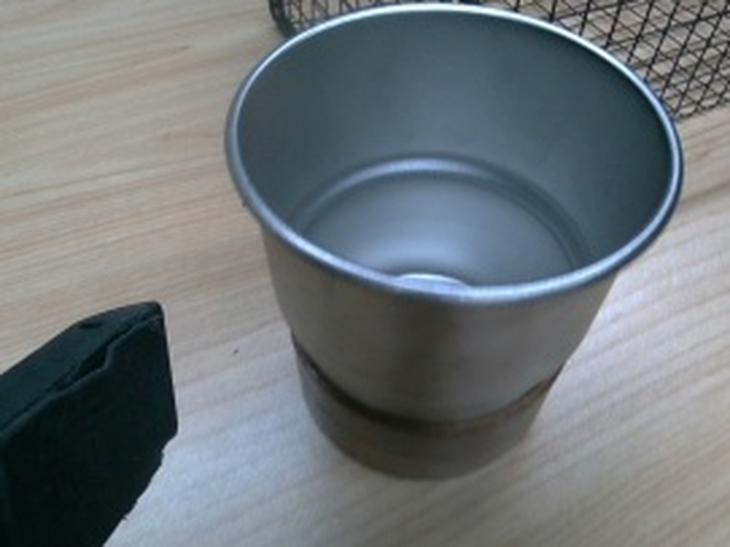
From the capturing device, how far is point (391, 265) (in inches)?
6.41

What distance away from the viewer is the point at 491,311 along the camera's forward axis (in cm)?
7.9

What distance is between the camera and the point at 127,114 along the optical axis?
238 mm

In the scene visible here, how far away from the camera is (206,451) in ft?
0.502

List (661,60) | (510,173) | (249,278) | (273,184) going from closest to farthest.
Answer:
1. (273,184)
2. (510,173)
3. (249,278)
4. (661,60)

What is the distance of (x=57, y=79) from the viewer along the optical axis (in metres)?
0.252

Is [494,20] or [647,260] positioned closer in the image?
[494,20]

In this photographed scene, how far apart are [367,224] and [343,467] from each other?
2.49 inches

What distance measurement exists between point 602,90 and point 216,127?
0.158 m

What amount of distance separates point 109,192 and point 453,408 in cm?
15.4

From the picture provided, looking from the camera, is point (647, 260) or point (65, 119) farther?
point (65, 119)

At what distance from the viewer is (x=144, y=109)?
24.0 cm

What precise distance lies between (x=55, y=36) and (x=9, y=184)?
0.316 ft

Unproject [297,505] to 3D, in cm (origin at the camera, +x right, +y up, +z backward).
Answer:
(-1.7, -5.7, -14.4)

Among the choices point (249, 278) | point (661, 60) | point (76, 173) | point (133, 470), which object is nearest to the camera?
point (133, 470)

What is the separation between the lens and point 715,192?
21.1 cm

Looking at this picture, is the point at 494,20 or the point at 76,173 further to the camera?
the point at 76,173

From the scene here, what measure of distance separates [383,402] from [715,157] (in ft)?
0.607

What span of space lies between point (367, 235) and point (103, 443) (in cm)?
9.6

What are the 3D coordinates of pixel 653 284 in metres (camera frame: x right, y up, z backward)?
(0.094, -0.004, -0.186)

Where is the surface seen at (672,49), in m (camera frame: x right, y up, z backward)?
(0.144, 0.105, -0.267)

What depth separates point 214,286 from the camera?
185 mm

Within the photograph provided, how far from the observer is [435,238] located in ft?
0.524
